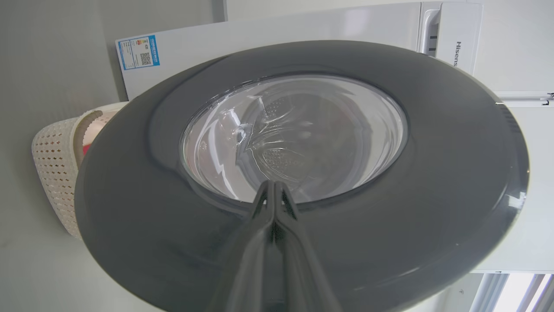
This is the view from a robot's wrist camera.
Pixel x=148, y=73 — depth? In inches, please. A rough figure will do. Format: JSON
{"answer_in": 19}
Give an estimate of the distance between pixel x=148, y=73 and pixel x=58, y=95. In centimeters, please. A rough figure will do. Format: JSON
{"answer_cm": 18}
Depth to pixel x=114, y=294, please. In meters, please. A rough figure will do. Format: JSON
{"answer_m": 0.51}
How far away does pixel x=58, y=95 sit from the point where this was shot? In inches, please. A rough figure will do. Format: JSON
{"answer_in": 15}
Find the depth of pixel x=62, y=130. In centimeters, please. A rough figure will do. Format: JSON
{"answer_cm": 28}
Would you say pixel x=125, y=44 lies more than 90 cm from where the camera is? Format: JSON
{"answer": false}
